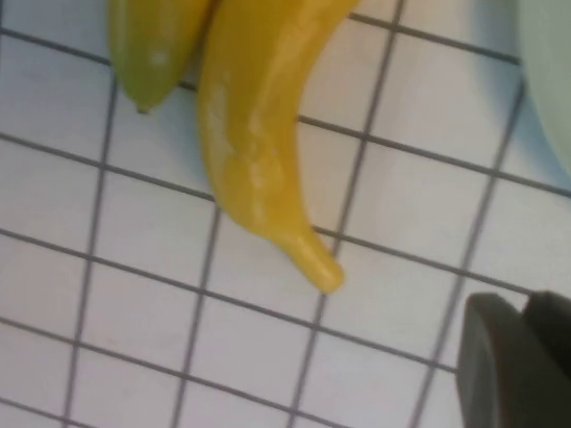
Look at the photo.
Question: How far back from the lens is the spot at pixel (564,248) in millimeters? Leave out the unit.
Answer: 242

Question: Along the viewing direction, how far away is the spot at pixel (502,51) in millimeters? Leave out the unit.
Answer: 231

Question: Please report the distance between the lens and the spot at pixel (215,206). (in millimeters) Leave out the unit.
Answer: 257

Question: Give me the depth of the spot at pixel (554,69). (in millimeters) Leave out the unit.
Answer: 225

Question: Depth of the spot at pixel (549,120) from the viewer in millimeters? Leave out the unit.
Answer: 222

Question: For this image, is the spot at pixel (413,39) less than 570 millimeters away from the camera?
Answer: Yes

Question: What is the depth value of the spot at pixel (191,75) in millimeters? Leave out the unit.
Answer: 246

